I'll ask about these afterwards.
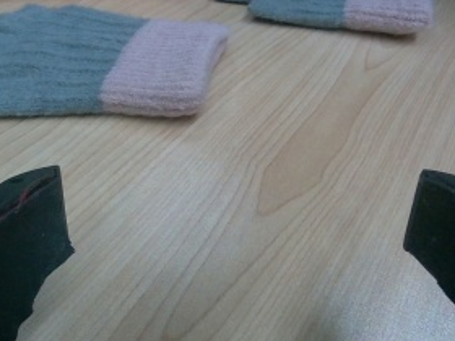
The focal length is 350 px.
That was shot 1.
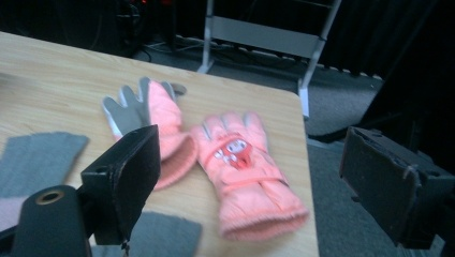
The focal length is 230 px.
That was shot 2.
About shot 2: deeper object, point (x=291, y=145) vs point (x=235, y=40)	point (x=235, y=40)
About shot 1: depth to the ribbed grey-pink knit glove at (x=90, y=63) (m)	0.194
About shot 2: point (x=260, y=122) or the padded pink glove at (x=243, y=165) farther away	point (x=260, y=122)
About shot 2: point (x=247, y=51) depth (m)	2.037
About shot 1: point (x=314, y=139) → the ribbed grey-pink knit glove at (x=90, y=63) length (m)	0.129
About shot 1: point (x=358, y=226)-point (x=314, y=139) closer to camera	point (x=358, y=226)
